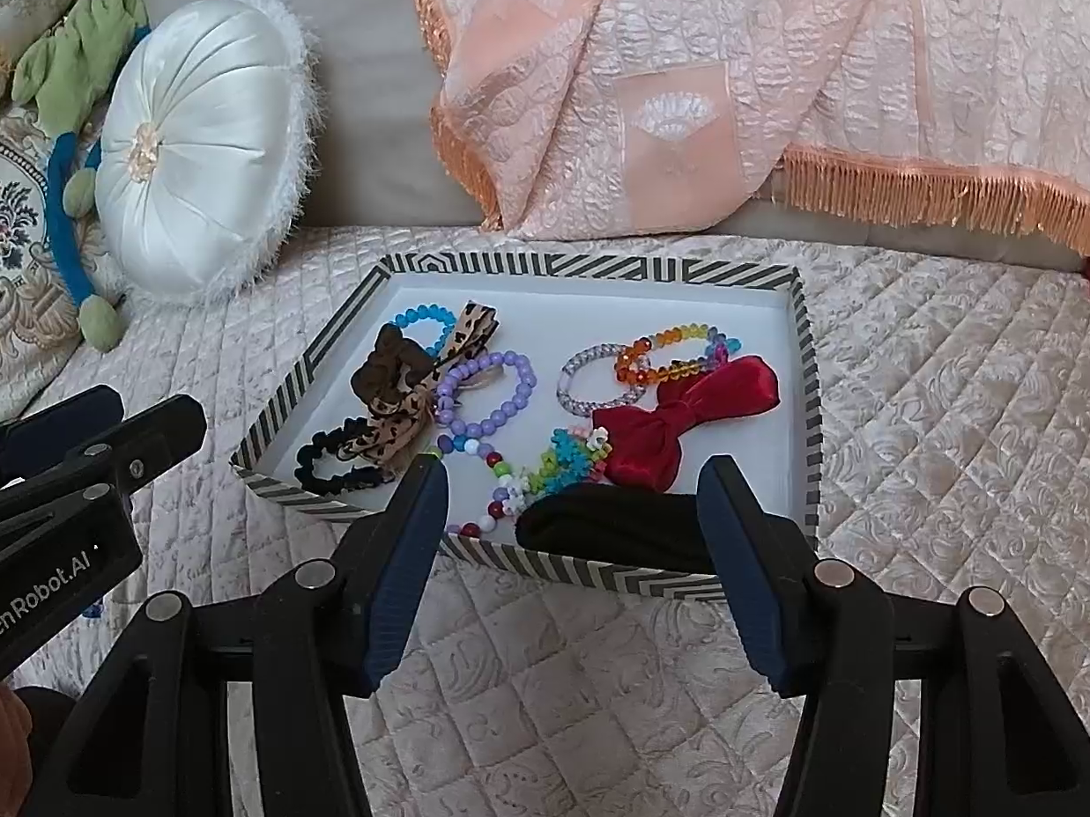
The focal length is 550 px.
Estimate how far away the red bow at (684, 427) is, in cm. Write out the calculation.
True size ~ 9.8 cm
Endpoints: (607, 459), (777, 390)
Size in the image = sqrt((777 - 607)**2 + (459 - 390)**2) = 183 px
Depth = focal length * true size / size in the image = 550 * 9.8 / 183 = 29.5 cm
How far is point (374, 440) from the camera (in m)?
0.282
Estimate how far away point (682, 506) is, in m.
0.234
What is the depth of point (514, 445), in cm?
31.5
